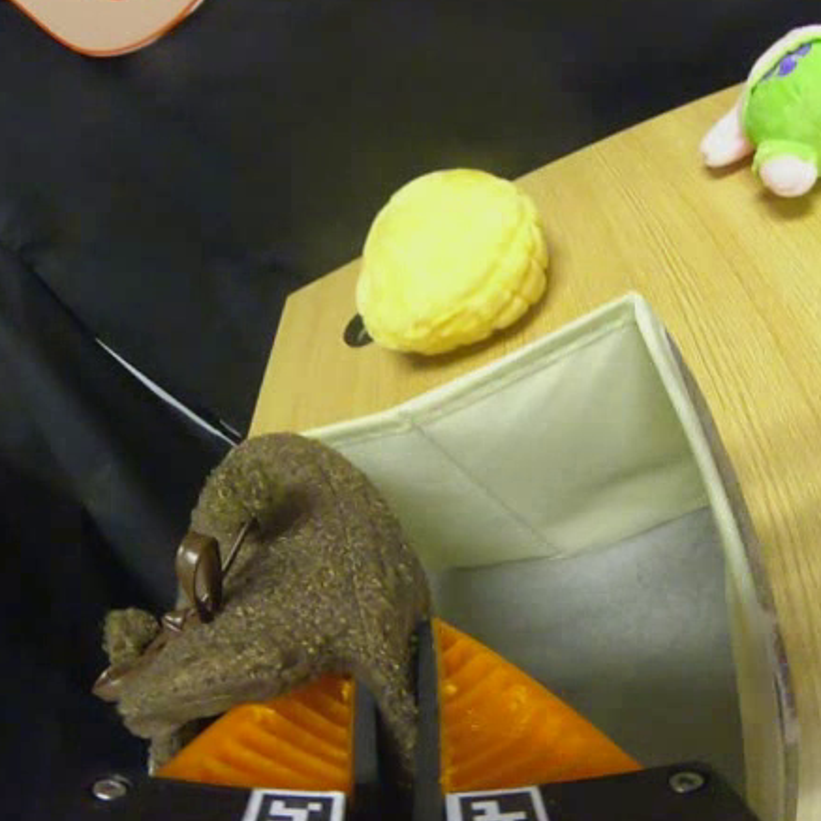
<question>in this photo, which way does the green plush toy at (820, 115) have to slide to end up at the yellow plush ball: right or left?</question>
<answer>Left.</answer>
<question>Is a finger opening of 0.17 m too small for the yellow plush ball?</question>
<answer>No.</answer>
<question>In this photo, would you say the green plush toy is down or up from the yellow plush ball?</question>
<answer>Up.</answer>
